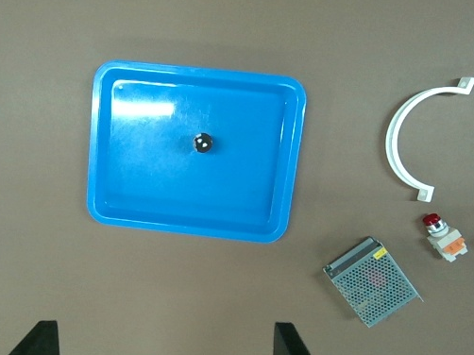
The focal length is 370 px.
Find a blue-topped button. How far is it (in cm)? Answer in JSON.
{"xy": [195, 145], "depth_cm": 56.3}
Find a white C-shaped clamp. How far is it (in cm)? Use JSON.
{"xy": [465, 84], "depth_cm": 54.8}
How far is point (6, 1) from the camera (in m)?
0.586
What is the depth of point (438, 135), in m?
0.587
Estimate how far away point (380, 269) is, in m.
0.592
